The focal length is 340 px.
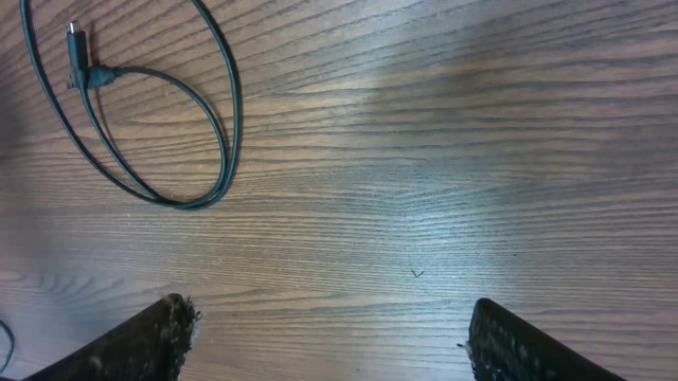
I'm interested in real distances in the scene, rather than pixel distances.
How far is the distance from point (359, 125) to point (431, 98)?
0.147ft

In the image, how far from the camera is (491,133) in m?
0.189

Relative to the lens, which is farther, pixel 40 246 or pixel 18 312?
pixel 18 312

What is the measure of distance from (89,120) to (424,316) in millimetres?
313

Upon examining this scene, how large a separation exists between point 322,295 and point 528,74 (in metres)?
0.216

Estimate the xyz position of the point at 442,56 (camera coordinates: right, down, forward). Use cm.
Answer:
(5.6, -7.0, 18.0)

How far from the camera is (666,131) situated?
0.538ft

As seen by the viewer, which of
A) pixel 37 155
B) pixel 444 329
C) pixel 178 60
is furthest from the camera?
pixel 37 155

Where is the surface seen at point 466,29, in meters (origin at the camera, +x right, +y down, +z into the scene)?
(0.065, -0.080, 0.171)

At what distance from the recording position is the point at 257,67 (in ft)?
0.702

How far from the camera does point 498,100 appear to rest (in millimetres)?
181

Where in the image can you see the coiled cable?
(236,105)

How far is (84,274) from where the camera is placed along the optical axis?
392 mm

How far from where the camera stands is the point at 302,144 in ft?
0.750

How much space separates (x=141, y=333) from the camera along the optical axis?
0.071 m

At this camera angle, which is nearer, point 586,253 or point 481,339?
point 481,339

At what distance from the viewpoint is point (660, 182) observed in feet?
0.573

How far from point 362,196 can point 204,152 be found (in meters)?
0.123
